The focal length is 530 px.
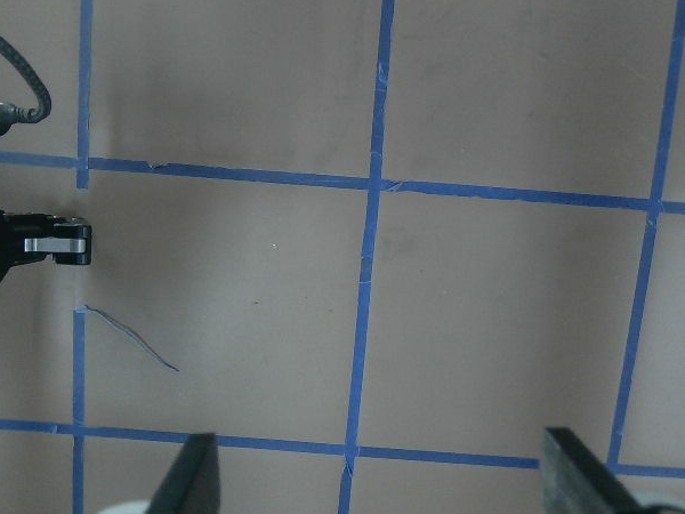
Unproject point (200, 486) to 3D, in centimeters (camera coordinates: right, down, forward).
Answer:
(-3.4, 5.5, 12.8)

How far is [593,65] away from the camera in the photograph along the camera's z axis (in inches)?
16.92

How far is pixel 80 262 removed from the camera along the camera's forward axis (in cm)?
39.0

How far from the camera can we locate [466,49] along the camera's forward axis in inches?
16.84

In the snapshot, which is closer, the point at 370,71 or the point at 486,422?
the point at 370,71

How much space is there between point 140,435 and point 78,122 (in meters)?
0.28

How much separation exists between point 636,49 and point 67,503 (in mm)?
640

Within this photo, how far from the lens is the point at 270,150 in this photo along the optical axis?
441 mm

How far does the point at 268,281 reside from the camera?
45.9 cm

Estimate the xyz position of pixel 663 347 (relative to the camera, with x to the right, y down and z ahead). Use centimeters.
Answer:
(28.5, 8.0, 46.8)

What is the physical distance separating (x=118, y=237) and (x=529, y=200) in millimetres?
353

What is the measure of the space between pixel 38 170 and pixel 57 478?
281mm

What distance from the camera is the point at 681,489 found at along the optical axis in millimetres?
489

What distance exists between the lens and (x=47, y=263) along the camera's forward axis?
1.499ft

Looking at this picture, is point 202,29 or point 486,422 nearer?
point 202,29

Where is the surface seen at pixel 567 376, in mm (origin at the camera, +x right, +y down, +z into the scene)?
(201, 106, 472)

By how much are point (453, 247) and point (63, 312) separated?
34.6 centimetres

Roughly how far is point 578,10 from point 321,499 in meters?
0.48

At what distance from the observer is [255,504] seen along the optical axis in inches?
19.37

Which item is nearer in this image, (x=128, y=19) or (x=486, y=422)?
(x=128, y=19)

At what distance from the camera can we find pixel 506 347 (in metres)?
0.47
